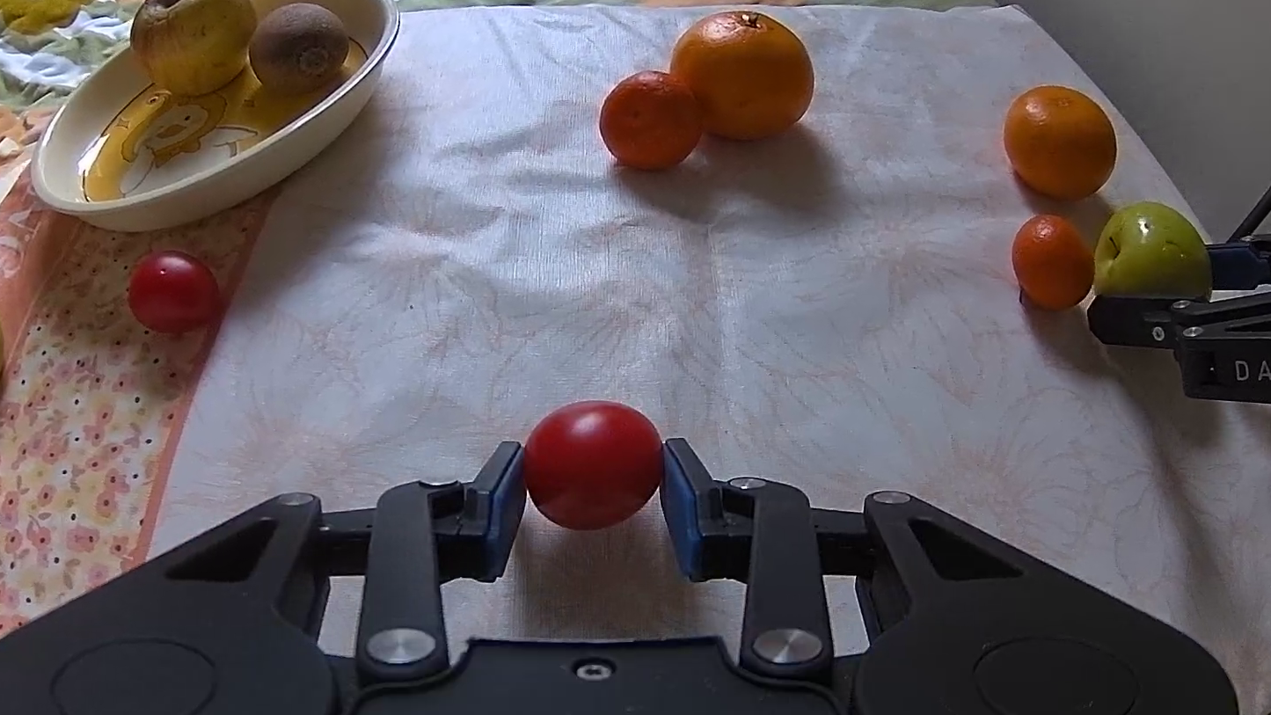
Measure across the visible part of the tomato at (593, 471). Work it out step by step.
Real span ≈ 2.9 cm
Endpoints: (593, 401), (593, 528)
Span in pixels = 528 − 401 = 127 px
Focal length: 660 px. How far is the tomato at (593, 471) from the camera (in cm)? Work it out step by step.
Depth = focal length × real span / span in pixels = 660 × 2.9 / 127 = 15.1 cm
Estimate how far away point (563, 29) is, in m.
0.325
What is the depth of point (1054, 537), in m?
0.156
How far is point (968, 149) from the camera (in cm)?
27.1
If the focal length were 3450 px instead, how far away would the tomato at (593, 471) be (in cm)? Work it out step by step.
Depth = focal length × real span / span in pixels = 3450 × 2.9 / 127 = 78.8 cm
